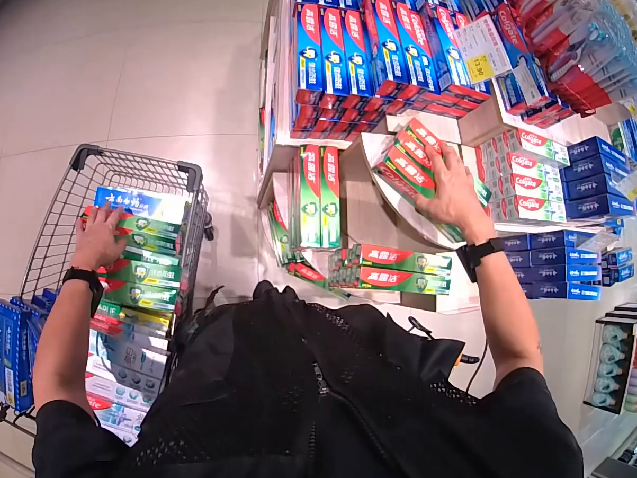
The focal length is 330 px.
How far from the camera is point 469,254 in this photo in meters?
0.505

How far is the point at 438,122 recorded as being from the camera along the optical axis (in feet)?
2.307

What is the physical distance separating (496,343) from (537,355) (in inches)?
2.79

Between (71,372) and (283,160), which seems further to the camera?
(283,160)

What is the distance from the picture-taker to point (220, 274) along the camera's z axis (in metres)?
1.444

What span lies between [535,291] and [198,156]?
1503 millimetres

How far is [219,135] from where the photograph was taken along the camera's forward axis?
59.51 inches

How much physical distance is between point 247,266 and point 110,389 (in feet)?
3.315

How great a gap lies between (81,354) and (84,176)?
588 millimetres

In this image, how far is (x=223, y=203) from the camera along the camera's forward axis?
4.864ft

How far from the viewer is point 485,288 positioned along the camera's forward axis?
465mm

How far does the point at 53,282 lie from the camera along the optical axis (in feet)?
2.074

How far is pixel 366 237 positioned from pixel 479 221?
1.674ft

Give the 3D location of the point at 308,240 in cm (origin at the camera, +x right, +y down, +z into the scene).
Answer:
(-2.2, 0.4, 71.6)

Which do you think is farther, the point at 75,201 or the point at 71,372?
the point at 75,201

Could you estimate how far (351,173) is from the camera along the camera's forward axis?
38.78 inches

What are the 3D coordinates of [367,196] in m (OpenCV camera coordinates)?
(0.150, -0.130, 0.990)

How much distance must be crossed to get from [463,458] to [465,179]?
1.630ft

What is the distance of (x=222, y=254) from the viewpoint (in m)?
1.454

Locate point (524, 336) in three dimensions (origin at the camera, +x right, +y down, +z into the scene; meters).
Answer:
(0.300, 0.133, 0.384)
